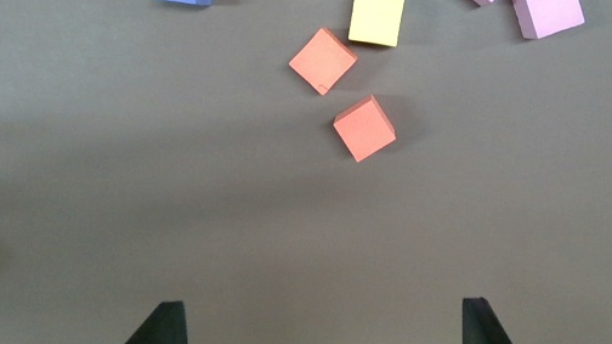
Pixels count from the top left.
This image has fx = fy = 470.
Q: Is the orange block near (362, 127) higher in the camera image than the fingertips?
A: yes
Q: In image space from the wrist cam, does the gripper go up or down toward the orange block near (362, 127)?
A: up
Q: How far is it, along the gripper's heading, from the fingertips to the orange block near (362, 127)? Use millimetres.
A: 440
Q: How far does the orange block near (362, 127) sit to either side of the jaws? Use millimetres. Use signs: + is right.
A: +23
